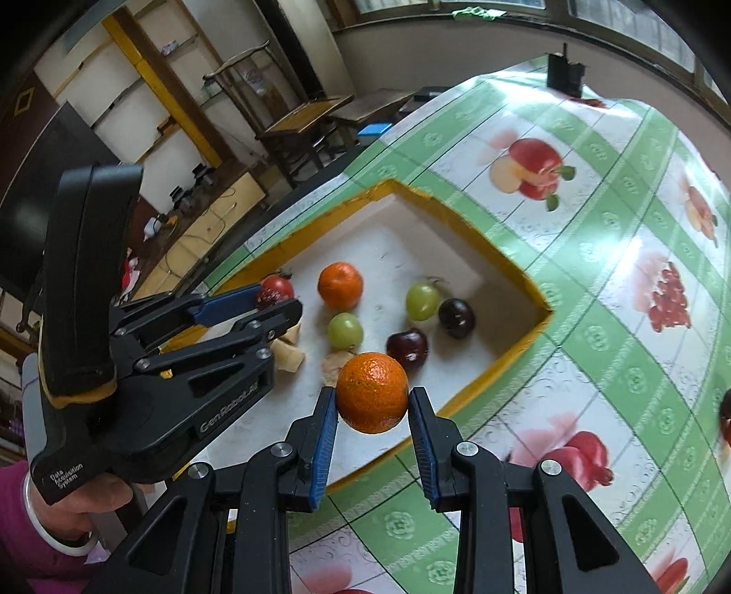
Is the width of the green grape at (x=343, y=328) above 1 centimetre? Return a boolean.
True

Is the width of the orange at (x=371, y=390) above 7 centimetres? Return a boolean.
False

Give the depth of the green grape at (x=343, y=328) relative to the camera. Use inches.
7.8

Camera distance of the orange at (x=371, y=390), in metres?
0.110

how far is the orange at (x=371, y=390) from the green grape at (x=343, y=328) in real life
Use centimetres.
9.4

